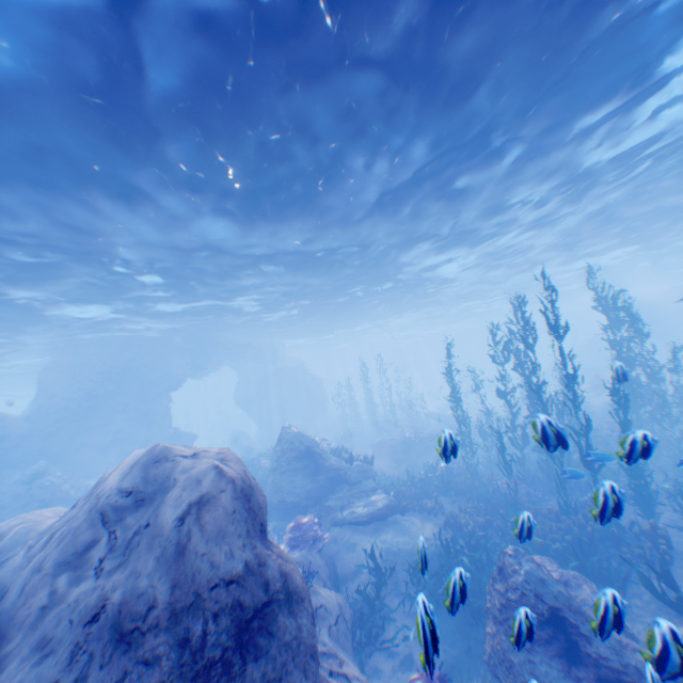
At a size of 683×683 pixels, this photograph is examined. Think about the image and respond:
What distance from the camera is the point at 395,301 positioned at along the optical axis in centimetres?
3161

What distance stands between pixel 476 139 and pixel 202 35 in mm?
7901

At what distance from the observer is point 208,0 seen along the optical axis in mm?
5582

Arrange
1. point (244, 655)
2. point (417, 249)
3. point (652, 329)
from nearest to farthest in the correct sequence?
1. point (244, 655)
2. point (417, 249)
3. point (652, 329)

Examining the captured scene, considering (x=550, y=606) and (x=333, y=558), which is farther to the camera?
(x=333, y=558)

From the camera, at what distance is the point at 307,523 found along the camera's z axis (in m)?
10.8

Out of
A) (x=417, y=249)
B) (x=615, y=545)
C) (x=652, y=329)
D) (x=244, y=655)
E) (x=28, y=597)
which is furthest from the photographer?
(x=652, y=329)

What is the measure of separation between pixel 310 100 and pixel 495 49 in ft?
13.8

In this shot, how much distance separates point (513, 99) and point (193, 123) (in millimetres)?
8182

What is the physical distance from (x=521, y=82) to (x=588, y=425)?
9668 millimetres

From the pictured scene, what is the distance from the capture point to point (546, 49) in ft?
25.3

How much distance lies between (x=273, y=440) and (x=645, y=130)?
38.0m

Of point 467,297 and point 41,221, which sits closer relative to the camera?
point 41,221

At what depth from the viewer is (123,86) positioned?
675 centimetres

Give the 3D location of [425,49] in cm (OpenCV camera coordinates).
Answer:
(175, -611, 715)

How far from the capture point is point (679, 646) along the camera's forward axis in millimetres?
3605

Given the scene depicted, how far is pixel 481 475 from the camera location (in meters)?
16.2

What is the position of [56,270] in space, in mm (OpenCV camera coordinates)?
(-11448, -2846, 13695)

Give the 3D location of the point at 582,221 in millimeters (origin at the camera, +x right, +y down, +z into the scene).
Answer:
(13686, -6828, 19422)

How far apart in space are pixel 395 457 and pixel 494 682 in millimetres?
14935

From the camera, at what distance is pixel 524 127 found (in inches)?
404

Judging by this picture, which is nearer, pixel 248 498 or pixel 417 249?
pixel 248 498

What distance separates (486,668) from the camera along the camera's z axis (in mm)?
7672
